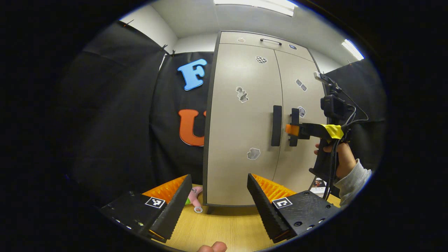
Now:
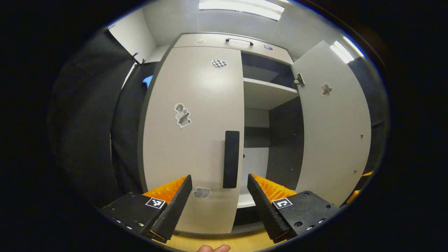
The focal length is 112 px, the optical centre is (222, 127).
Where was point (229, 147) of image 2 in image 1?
[276, 116]
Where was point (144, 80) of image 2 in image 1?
[178, 69]
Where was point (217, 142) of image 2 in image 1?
[268, 114]
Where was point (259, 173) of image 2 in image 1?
hidden
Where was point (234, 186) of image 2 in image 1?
[279, 144]
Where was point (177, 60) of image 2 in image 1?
[229, 55]
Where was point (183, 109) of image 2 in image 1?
[242, 90]
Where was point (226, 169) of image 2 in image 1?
[274, 131]
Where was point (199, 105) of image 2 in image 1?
[253, 89]
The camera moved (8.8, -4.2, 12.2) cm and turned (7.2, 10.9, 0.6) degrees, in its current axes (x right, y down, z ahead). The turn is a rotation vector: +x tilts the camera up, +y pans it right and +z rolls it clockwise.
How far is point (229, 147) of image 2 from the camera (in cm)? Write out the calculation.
Same point in image 1: (276, 116)
Lens distortion: too large to triangulate
Estimated depth ~ 21.7 cm
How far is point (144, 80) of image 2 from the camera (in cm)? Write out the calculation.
Same point in image 1: (178, 69)
Lens distortion: too large to triangulate
Estimated depth ~ 65.4 cm
